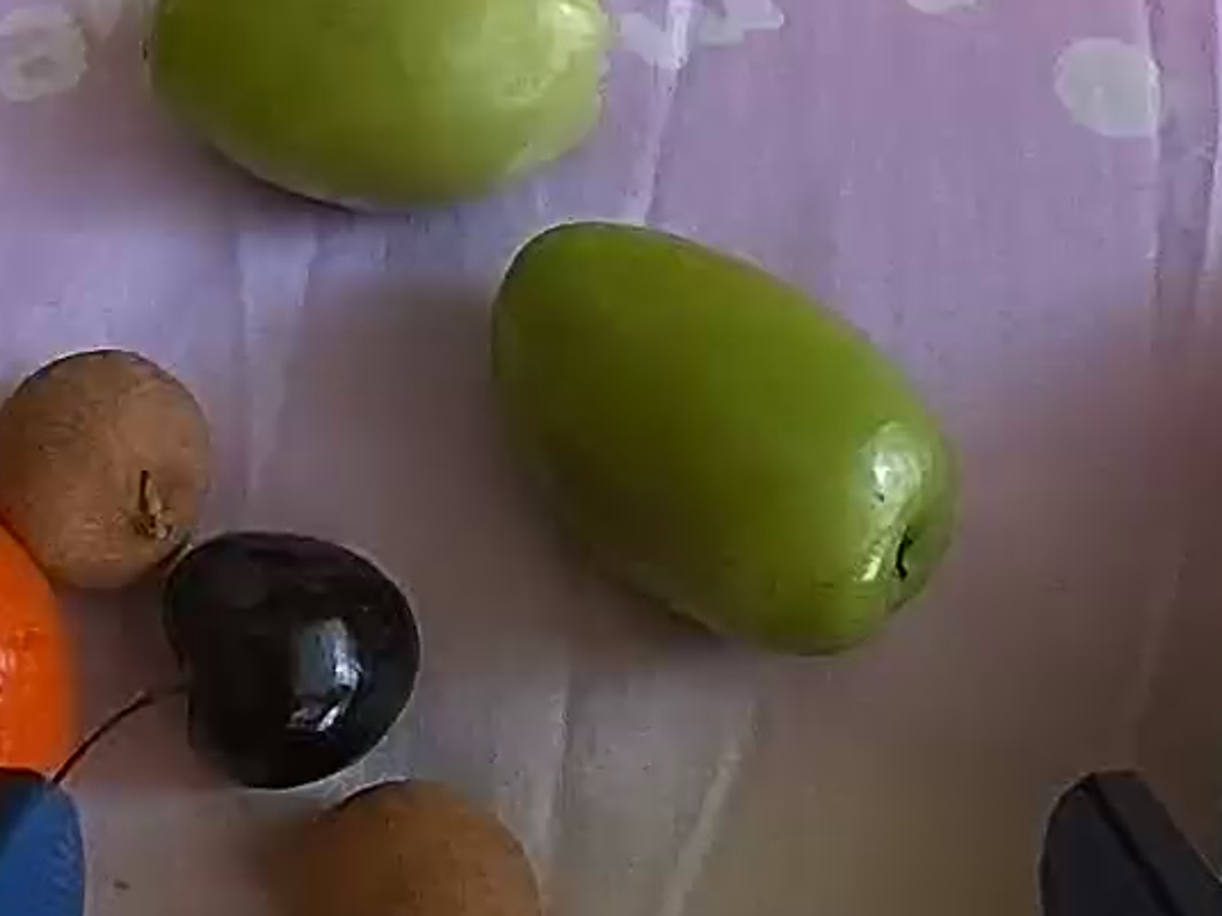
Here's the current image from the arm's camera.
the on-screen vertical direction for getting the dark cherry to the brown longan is down
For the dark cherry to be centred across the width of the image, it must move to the right.
